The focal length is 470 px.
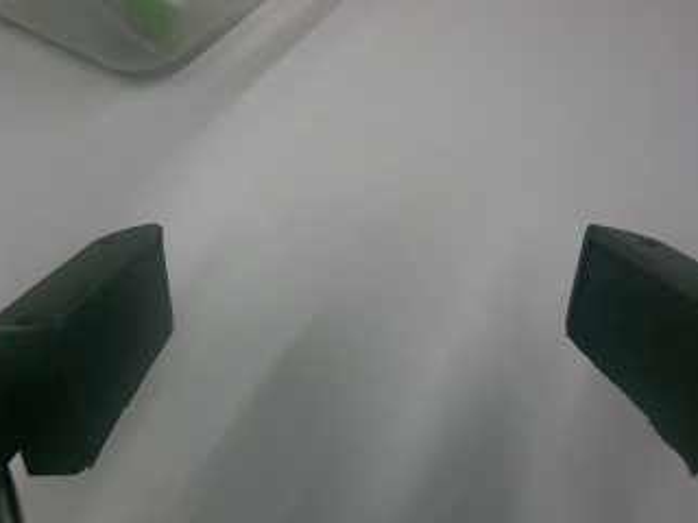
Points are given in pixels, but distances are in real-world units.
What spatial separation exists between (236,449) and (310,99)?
0.127 metres

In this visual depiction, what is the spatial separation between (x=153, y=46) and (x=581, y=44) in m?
0.168

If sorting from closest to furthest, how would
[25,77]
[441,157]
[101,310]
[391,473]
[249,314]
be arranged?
[101,310], [391,473], [249,314], [441,157], [25,77]

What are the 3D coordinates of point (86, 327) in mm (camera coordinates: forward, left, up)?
(69, 39, -10)

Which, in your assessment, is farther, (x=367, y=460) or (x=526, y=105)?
(x=526, y=105)

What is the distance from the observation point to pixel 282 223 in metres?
0.148

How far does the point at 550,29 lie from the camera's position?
0.651 feet

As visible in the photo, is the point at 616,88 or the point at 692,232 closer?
the point at 692,232

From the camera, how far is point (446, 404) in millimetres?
117

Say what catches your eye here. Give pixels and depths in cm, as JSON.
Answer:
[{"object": "tray", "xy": [127, 33], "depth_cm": 16.7}]

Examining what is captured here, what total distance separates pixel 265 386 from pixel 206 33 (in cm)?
14.6

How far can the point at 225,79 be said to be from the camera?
0.186m

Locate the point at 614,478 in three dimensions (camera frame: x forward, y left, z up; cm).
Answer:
(10.7, -6.0, -4.9)

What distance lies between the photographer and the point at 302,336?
12.7 cm

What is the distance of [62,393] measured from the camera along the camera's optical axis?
64 mm

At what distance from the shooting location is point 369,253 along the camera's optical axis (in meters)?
0.141

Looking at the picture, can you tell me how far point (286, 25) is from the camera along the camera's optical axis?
20.4 cm

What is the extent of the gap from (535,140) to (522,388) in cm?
8.9
